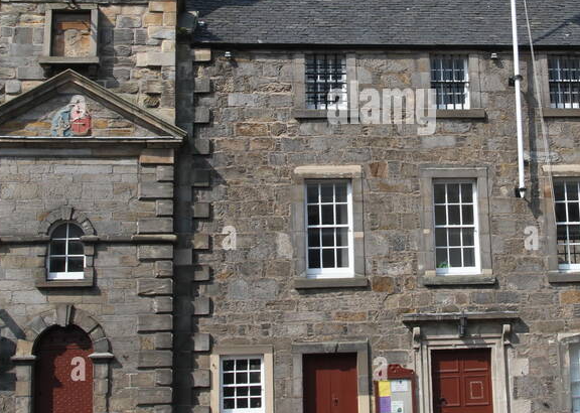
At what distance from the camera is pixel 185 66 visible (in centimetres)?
1894

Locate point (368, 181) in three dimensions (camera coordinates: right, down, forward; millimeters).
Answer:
(1459, -461, 18712)

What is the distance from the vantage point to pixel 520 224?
61.4ft

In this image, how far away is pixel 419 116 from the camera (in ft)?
62.3

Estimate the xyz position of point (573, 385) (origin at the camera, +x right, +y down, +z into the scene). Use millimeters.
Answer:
(5238, 3310, 18386)

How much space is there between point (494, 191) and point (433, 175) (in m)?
1.23

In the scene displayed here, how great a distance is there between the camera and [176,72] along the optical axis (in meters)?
18.8

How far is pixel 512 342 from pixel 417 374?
185cm

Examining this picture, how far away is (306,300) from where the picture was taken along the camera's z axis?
18.4 metres

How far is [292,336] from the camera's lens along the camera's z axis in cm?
1828

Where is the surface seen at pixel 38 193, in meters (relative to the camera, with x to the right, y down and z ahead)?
(-4.38, -0.23, 18.11)

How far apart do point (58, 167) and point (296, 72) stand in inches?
183

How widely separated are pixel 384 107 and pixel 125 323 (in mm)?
6154

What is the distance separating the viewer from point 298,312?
18.3 meters

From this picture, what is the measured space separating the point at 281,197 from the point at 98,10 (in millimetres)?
4859

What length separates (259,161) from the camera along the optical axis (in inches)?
737

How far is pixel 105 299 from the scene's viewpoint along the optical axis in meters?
17.8

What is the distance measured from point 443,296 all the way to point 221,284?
4.06 metres
